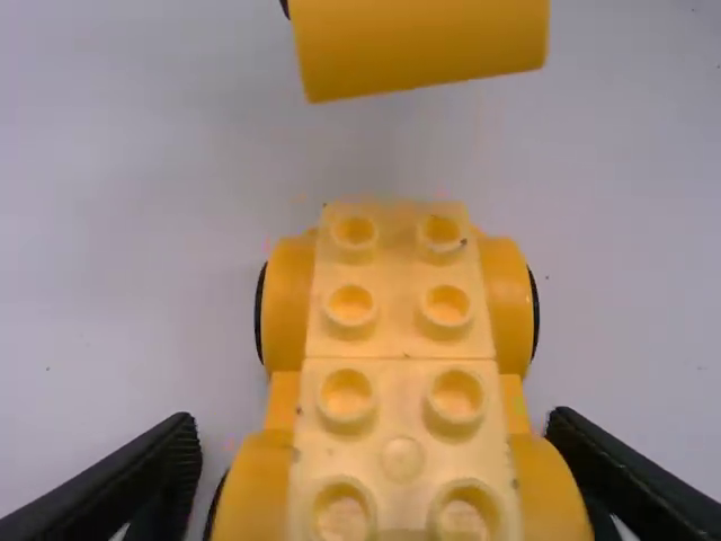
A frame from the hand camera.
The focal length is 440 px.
> lateral delta fingertips to the yellow curved block at (507, 282)
(1) 1.0 inches right
(2) 1.0 inches left
1
> How far away is the yellow brick at (403, 459) from the hand's fingertips?
(1) 2.7 inches
(2) 1.4 inches
2
> Would the jaws have to travel up or down in the wrist-cam image to be aimed directly at the yellow curved block at (507, 282)?
(1) up
(2) down
1
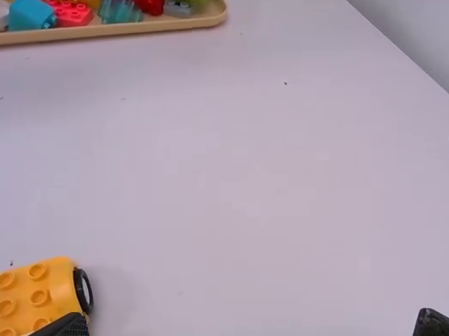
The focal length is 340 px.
> lateral delta fingertips to the wooden tray at (213, 15)
(1) 1.8 inches left
(2) 1.8 inches right
1
> Would the jaws have to travel up or down in the wrist-cam image to be aimed directly at the wooden tray at (213, 15)?
(1) down
(2) up
2
